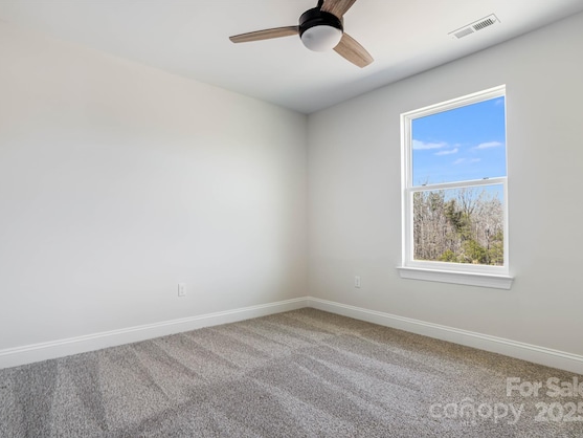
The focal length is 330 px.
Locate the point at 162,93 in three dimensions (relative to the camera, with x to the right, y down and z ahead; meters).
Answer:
(-1.22, -1.18, 3.07)

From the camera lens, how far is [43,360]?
2.37 metres

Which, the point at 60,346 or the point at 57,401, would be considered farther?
the point at 60,346

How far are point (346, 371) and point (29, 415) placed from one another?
1.88 metres

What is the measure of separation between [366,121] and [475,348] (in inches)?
94.9

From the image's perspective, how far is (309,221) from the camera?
4.31 metres

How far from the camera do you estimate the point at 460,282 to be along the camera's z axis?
2924 millimetres

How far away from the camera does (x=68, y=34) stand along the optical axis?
96.8 inches

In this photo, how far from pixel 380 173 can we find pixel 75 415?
124 inches

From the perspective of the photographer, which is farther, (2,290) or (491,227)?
(491,227)

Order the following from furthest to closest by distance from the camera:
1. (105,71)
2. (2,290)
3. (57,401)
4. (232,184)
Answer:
1. (232,184)
2. (105,71)
3. (2,290)
4. (57,401)

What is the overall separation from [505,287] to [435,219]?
0.83m

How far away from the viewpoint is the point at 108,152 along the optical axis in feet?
9.00

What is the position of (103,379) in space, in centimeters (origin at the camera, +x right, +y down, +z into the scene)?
(-123, 105, 212)

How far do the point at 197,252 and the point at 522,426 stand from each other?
2.74 meters

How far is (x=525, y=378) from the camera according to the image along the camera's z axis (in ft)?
7.39

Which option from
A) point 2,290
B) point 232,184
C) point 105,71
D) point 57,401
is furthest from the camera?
point 232,184

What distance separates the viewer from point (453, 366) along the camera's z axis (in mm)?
2430

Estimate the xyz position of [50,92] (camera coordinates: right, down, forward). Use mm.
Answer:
(-1861, -974, 2487)

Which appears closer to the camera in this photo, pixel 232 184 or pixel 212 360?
pixel 212 360

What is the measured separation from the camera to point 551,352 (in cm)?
245

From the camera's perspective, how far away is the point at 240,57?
112 inches

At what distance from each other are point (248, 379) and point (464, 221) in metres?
2.28
